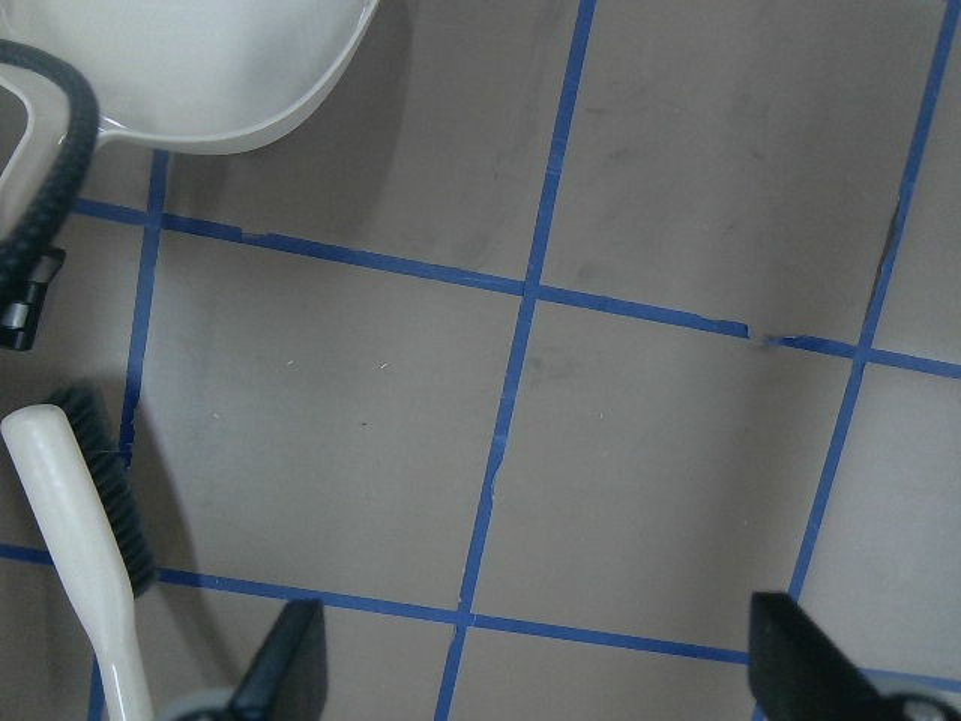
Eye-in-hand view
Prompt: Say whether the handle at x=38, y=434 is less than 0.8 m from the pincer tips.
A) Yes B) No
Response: A)

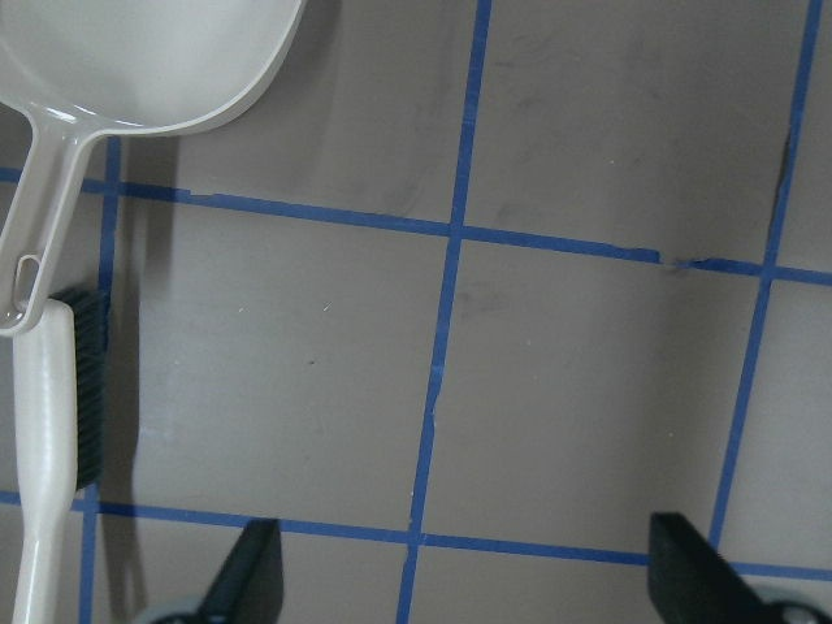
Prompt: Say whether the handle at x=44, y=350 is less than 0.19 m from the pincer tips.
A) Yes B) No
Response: B)

